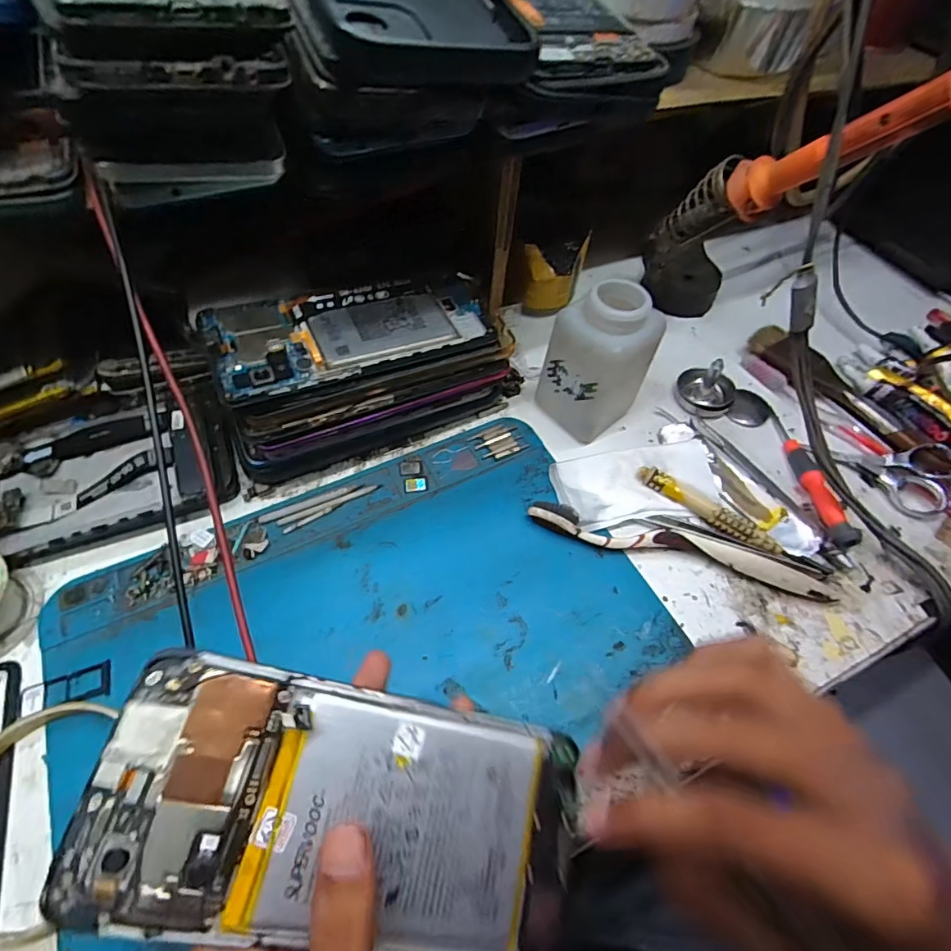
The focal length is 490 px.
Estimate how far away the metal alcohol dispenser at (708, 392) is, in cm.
35.2
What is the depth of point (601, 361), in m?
0.288
